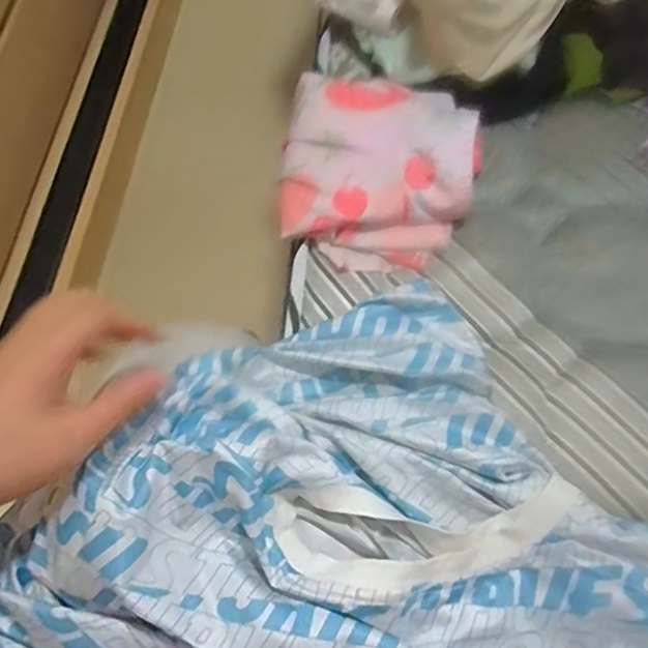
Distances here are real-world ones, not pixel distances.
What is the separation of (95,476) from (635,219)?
0.448 metres

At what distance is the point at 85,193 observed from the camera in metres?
1.020

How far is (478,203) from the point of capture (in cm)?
50.5

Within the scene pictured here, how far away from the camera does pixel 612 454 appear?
0.422m

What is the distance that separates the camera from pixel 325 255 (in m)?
0.486

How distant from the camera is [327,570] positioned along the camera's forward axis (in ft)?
1.233

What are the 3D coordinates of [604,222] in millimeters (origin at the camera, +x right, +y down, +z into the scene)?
(228, -83, 496)

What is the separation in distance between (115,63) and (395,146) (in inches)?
33.49

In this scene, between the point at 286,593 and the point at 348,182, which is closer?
the point at 286,593

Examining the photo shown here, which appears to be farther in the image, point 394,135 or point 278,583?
point 394,135

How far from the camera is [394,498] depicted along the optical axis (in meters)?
0.389

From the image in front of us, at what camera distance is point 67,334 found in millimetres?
354

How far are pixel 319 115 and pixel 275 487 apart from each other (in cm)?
30.5

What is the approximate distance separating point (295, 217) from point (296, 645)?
0.981 feet

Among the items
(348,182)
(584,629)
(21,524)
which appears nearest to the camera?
(584,629)

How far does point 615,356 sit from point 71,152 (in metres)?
0.936

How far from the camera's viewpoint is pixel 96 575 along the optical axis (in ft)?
1.159

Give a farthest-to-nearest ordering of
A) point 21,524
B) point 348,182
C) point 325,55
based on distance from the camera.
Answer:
1. point 325,55
2. point 348,182
3. point 21,524

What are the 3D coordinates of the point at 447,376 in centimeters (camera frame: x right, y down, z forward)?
(8.3, 3.5, 40.9)

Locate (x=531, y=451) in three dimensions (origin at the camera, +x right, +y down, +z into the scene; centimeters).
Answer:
(13.5, 8.3, 39.6)

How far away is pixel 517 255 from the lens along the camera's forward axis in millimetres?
485

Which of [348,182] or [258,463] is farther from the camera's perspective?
[348,182]

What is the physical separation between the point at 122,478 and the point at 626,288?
39.1 centimetres
